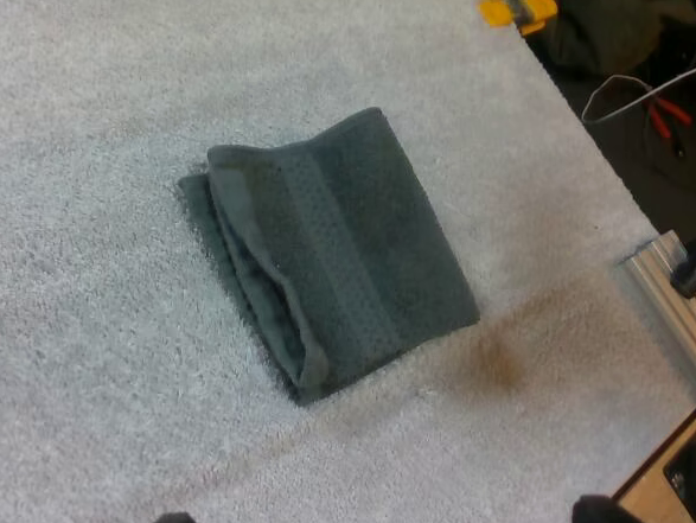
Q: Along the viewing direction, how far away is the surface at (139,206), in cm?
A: Roughly 40.9 centimetres from the viewpoint.
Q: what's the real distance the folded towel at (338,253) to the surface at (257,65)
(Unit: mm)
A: It's about 145 millimetres.
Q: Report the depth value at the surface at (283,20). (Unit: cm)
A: The surface at (283,20) sits about 53.1 centimetres away.
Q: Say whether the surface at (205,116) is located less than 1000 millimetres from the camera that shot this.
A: yes
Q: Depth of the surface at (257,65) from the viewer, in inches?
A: The depth is 19.7 inches.
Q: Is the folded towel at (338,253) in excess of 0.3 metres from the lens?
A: yes
